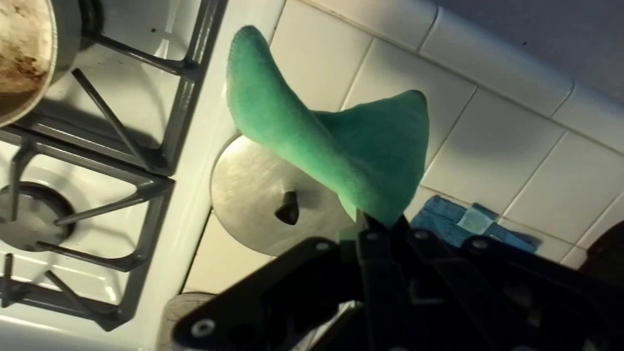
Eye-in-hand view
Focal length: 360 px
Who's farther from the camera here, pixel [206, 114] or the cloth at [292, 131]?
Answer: pixel [206, 114]
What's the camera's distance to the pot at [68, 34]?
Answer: 250mm or so.
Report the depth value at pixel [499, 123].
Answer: 353mm, roughly.
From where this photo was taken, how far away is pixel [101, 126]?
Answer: I'd estimate 355mm.
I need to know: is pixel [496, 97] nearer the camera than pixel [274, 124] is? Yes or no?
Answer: no
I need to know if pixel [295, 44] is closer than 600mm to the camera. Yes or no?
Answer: yes
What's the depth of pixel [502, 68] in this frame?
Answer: Roughly 328mm.
